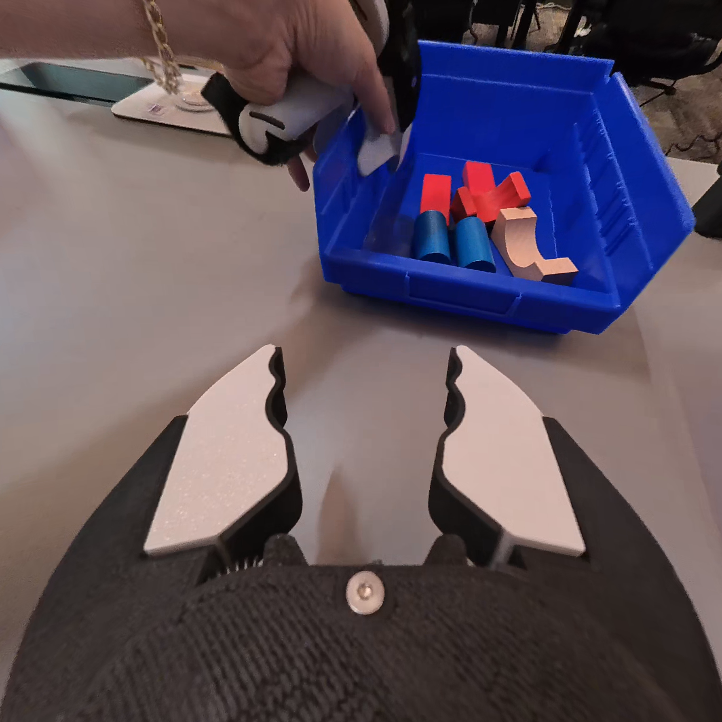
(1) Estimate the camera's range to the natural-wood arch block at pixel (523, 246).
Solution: roughly 12 inches
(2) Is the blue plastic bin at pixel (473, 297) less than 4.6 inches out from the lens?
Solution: no
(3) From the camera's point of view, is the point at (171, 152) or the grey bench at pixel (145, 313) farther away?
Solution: the point at (171, 152)
